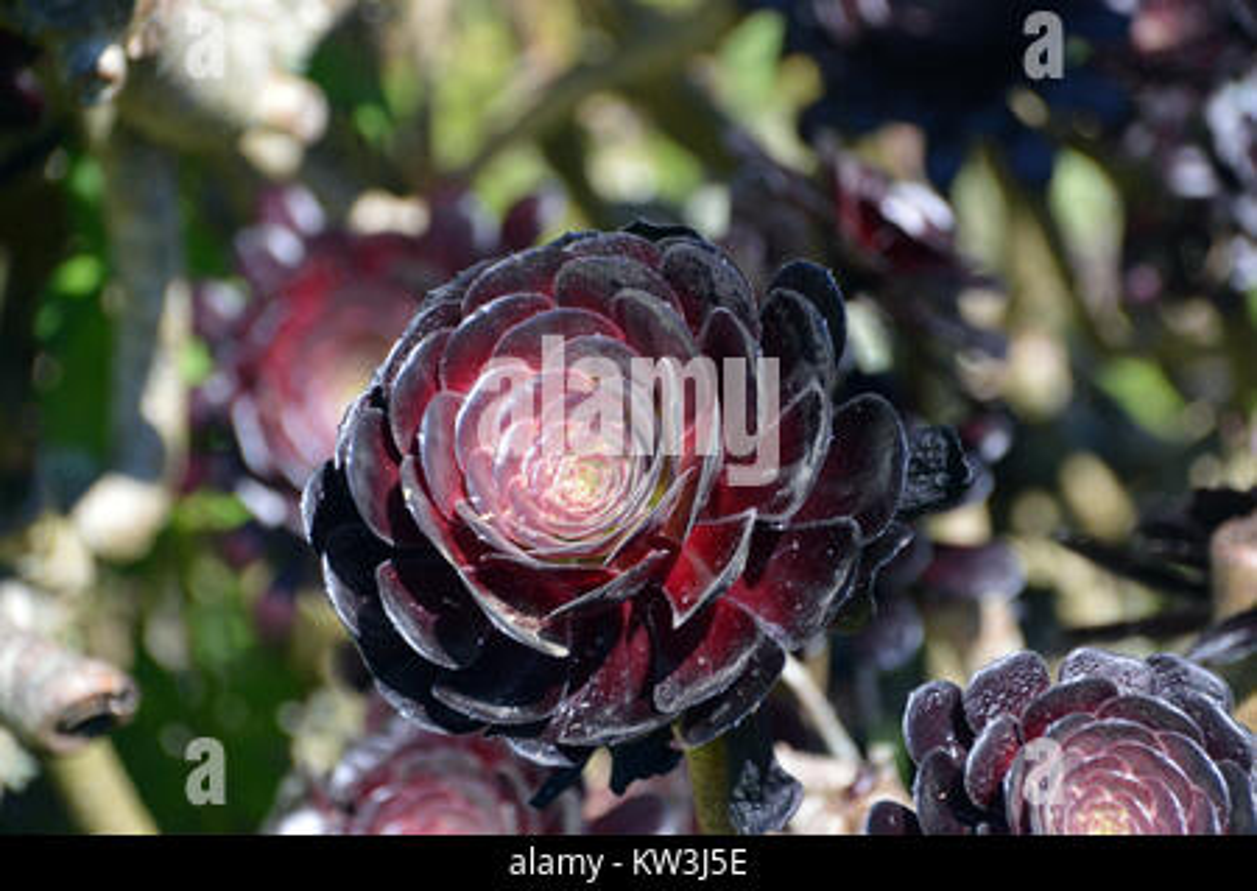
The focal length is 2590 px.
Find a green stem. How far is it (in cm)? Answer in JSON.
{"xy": [710, 786], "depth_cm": 63.4}
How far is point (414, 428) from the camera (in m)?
0.610
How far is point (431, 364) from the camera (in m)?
0.615
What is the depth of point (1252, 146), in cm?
86.9
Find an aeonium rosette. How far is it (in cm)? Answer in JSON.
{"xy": [607, 492], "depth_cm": 60.5}
